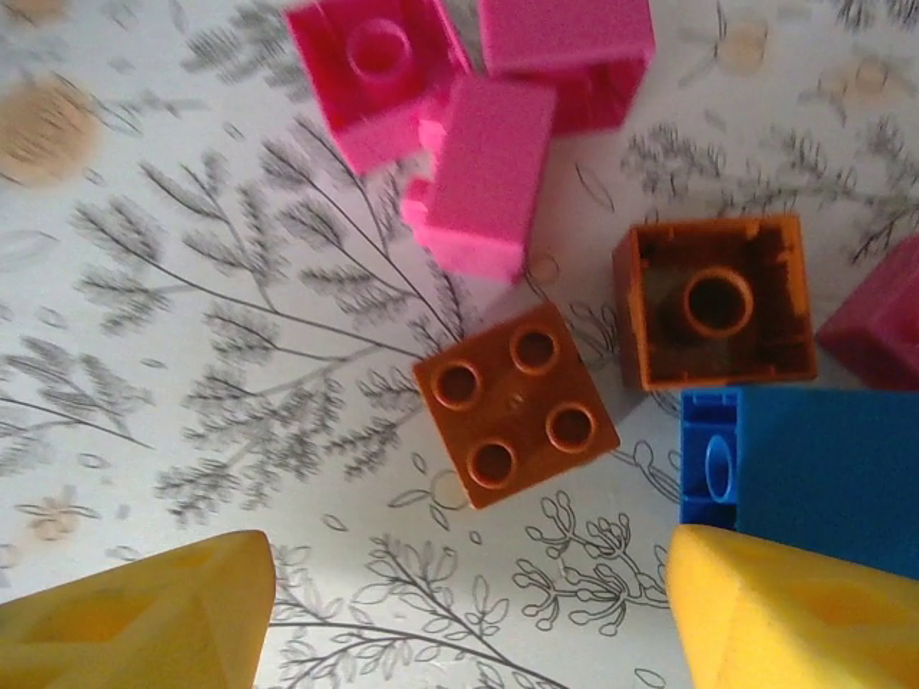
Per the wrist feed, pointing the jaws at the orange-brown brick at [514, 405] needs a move up.
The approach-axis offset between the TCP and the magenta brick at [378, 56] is 6.1cm.
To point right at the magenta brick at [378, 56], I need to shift 1.8cm to the left and 7.7cm up.
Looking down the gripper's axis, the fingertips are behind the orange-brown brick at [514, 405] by 2.3cm.
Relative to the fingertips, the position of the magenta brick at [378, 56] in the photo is higher.
